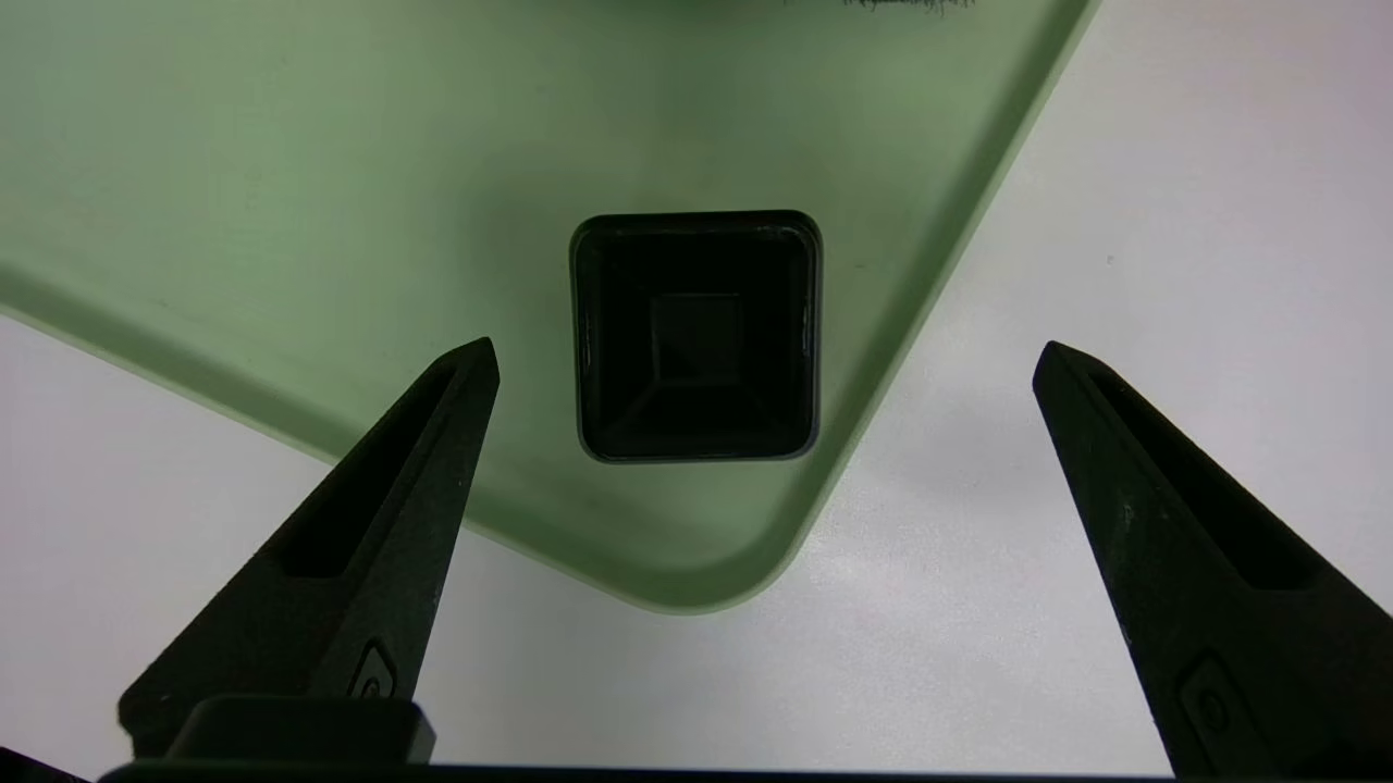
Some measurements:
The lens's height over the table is 7.6 inches.
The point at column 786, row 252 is 3.1 inches above the table.
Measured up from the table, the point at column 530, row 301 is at 0.0 inches.
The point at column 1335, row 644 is 5.2 inches above the table.
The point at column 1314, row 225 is 0.0 inches above the table.
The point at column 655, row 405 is 3.1 inches above the table.
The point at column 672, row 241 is 3.1 inches above the table.
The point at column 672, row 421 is 3.1 inches above the table.
